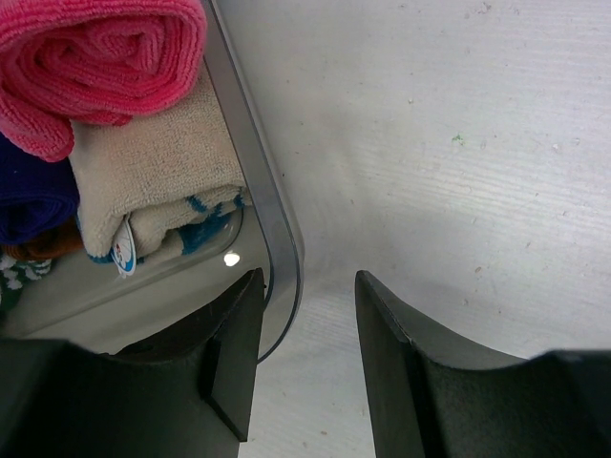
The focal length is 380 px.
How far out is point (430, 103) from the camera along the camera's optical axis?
7.94 inches

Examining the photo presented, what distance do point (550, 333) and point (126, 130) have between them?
0.223m

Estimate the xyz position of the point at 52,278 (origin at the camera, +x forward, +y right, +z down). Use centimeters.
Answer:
(29.5, -20.7, 3.4)

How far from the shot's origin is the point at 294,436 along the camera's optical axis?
0.233 m

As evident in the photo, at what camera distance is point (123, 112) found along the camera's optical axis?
147mm

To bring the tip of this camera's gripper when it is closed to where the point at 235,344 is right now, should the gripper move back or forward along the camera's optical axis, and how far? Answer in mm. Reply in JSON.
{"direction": "back", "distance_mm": 55}

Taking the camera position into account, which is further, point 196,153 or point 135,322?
point 135,322

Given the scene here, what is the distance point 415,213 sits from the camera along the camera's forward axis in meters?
0.206

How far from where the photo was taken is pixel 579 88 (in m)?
0.180

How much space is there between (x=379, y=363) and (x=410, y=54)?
17.2 cm

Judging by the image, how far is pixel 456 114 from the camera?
19.8 centimetres

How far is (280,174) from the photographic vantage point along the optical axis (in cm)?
23.1

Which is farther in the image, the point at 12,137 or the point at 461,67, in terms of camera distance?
the point at 461,67

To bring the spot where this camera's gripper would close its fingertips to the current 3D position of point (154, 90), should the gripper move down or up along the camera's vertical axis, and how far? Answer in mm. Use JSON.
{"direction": "up", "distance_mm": 74}

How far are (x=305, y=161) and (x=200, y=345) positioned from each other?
6.51 inches

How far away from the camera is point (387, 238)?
211 mm

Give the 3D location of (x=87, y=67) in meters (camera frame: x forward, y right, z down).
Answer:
(0.130, -0.079, -0.059)

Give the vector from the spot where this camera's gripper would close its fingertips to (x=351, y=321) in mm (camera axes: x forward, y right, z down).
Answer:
(70, 24, 32)

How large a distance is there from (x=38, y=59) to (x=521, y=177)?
209mm

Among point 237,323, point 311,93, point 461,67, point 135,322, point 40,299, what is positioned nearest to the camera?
point 237,323

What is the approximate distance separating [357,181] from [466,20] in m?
0.101

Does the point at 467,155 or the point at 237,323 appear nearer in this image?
the point at 237,323

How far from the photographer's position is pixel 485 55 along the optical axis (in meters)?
0.192

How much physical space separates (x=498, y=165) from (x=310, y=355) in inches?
5.92

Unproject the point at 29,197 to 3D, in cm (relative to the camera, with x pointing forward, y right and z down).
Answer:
(17.0, -13.0, -1.7)

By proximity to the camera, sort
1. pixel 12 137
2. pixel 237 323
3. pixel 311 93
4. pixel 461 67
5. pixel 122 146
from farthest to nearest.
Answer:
pixel 311 93 > pixel 461 67 > pixel 122 146 > pixel 12 137 > pixel 237 323

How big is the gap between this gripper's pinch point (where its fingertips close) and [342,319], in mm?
81
